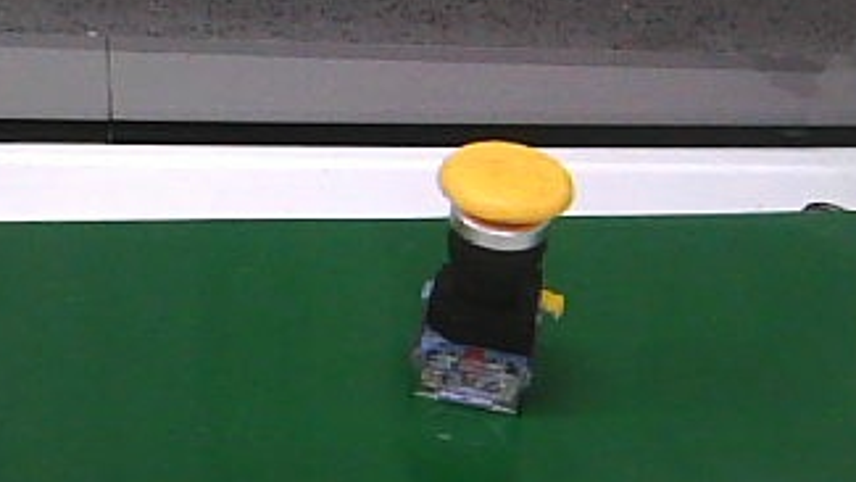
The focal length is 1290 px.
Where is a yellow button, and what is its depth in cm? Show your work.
Location: (504, 183)
Edges: (440, 171), (572, 197)
Size in pixels = sqrt((572 - 440)**2 + (197 - 171)**2) = 135 px
Actual size ~ 3.8 cm
Depth = focal length * actual size / size in pixels = 1290 * 3.8 / 135 = 36.3 cm
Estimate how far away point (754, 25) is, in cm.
64.2
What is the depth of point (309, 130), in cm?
65.6
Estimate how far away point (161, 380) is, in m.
0.391
